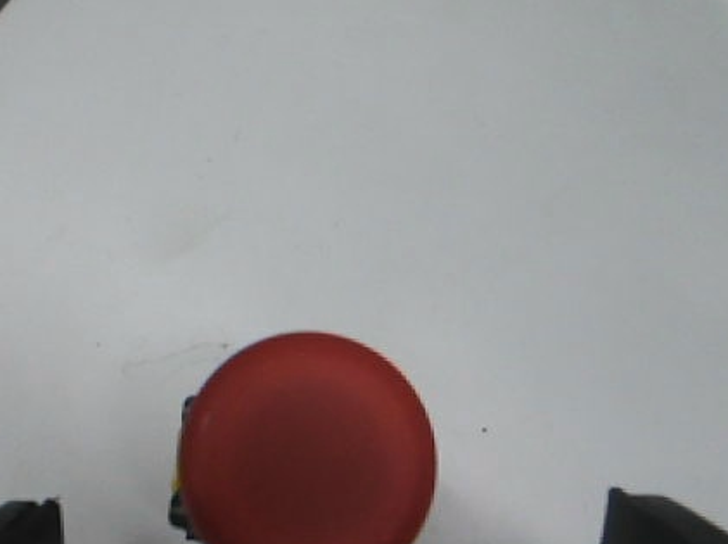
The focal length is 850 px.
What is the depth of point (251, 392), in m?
0.13
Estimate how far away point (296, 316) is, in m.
0.21
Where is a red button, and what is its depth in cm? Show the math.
Location: (306, 453)
Edges: (180, 464), (434, 464)
Apparent size = 434 - 180 = 254 px
Real size ≈ 3.8 cm
Distance = focal length * real size / apparent size = 850 * 3.8 / 254 = 12.7 cm
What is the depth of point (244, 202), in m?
0.21
